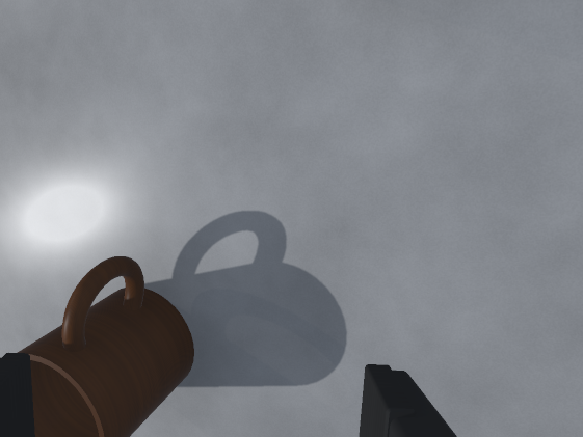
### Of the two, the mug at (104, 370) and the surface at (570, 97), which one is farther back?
mug at (104, 370)

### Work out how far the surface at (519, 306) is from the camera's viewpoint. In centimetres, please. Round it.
21

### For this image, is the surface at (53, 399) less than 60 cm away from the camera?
Yes.

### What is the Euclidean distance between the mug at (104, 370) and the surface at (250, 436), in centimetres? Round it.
11

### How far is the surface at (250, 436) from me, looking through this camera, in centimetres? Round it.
28

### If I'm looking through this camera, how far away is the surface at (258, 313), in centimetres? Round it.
26

